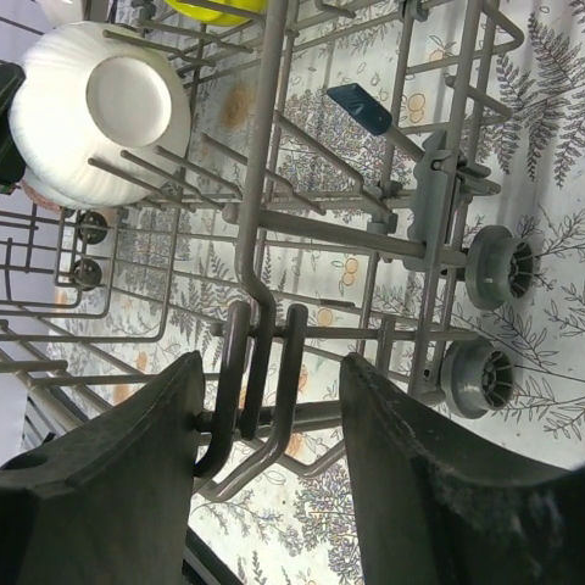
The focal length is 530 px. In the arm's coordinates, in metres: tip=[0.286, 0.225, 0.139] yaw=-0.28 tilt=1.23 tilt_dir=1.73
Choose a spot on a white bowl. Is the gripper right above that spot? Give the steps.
White bowl: at (99, 106)
Going straight down, the gripper lands at: (466, 366)
Error right in the image ≈ -0.175 m
Error up in the image ≈ 0.155 m
Image right, in the arm's axes = (cos(yaw), sin(yaw)) = (cos(-0.28), sin(-0.28)) = (0.961, -0.276)
Image up, in the arm's axes = (-sin(yaw), cos(yaw)) = (0.276, 0.961)
Move = error right * image right + error up * image up = -0.175 * (0.961, -0.276) + 0.155 * (0.276, 0.961) = (-0.125, 0.197) m
Target = tip + move = (0.286, 0.225) + (-0.125, 0.197) = (0.161, 0.422) m
Length of the move = sqrt((-0.125)^2 + 0.197^2) = 0.233 m
Lined up (within 0.02 m)? 0.233 >= 0.02, so no
